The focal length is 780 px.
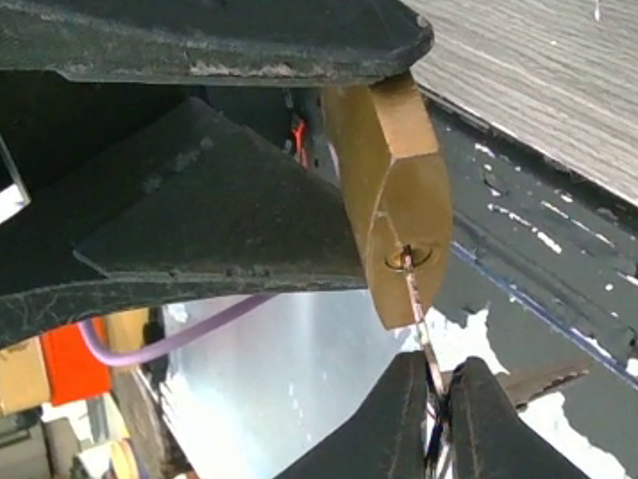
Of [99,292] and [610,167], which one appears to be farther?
[610,167]

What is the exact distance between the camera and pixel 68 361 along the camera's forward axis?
898mm

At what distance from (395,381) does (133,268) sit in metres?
0.08

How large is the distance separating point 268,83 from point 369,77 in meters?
0.02

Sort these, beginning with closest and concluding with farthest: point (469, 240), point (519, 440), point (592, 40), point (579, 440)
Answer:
point (519, 440)
point (592, 40)
point (579, 440)
point (469, 240)

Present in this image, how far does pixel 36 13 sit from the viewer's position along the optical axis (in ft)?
0.41

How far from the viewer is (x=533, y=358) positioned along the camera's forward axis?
0.36 metres

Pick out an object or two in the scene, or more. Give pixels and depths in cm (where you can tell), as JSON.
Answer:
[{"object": "key", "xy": [422, 327]}, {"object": "keyway", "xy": [406, 260], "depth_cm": 14.8}]

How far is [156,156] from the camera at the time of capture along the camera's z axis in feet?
0.66

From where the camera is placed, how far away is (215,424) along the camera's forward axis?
851 millimetres

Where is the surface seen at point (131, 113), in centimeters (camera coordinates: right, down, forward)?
(-4.5, -3.1, 20.4)

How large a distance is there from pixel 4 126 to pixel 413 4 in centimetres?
25.4

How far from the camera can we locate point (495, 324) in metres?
0.38

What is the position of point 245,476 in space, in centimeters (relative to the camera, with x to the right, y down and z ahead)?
(-7.2, 24.3, 80.5)

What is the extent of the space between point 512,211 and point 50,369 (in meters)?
0.67

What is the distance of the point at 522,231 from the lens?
0.35 m

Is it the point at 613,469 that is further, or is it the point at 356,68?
the point at 613,469

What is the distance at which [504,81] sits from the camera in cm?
34.0
